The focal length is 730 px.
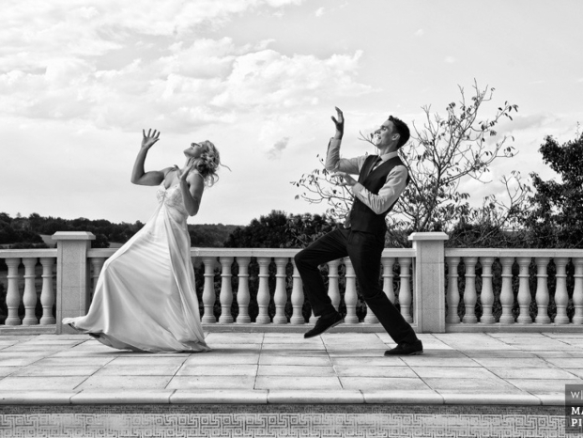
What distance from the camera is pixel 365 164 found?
20.6ft

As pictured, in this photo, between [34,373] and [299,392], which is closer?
[299,392]

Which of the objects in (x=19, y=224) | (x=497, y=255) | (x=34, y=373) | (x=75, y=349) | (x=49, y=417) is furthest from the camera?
(x=19, y=224)

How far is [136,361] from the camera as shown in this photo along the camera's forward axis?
6.01m

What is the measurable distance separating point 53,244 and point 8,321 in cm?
105

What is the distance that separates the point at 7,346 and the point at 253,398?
12.8 ft

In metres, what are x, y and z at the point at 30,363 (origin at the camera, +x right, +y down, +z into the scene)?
(-2.15, 1.19, 6.09)

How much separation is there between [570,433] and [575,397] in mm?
262

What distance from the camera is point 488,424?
14.7 ft

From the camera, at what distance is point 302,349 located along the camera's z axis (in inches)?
270

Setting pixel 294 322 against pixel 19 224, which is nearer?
pixel 294 322

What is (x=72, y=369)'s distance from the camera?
566 centimetres

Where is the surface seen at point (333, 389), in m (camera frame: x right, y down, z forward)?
(0.28, 1.12, 4.80)

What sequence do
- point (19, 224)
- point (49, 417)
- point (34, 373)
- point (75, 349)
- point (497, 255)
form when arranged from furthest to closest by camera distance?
point (19, 224), point (497, 255), point (75, 349), point (34, 373), point (49, 417)

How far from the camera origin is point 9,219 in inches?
485

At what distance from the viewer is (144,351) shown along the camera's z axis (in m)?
6.52

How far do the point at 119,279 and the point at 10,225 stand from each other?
6.15 m

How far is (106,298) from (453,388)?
314cm

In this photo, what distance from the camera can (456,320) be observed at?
8.46 meters

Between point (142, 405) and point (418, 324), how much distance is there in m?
4.50

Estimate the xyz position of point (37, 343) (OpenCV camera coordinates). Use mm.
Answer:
(-2602, 1272, 7549)

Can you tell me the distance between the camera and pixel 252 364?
589 centimetres

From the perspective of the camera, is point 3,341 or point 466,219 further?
point 466,219
